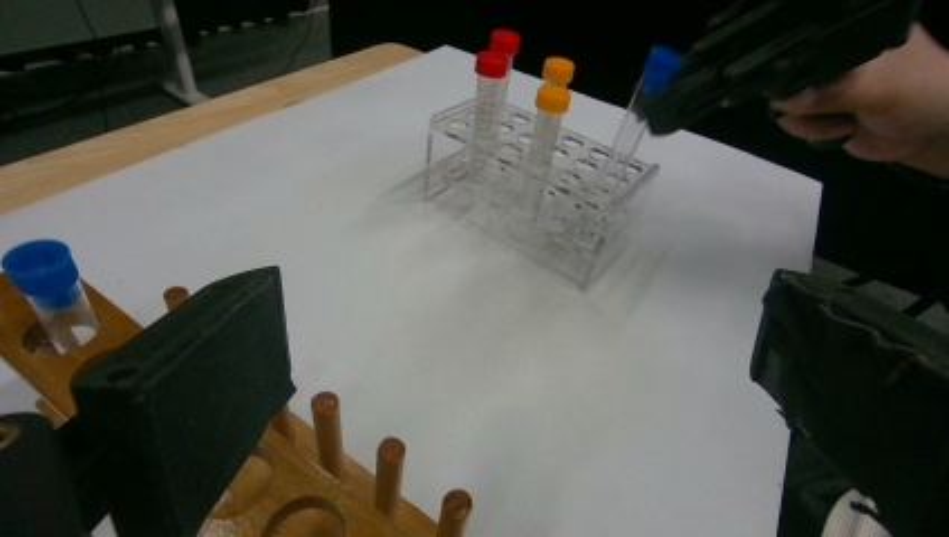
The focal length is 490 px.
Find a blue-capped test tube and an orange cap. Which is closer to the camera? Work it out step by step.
Blue-capped test tube: at (41, 269), depth ≈ 14.8 cm
Orange cap: at (551, 101), depth ≈ 29.9 cm
Comparison: 14.8 < 29.9
Closer: blue-capped test tube
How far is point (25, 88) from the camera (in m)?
1.62
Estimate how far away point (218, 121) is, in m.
0.49
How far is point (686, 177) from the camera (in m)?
0.49
